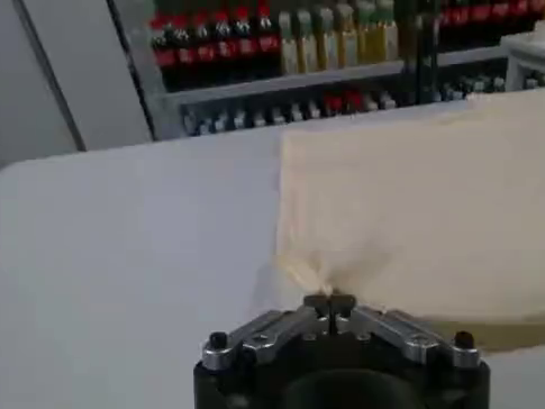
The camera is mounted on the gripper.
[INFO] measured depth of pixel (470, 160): 43.4 cm
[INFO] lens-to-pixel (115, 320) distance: 30.1 cm
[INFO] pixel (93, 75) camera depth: 193.1 cm
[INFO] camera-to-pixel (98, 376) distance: 25.6 cm
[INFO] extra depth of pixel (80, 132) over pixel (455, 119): 150.4 cm
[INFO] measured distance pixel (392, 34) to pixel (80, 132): 164.8 cm
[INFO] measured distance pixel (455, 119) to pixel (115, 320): 53.1 cm
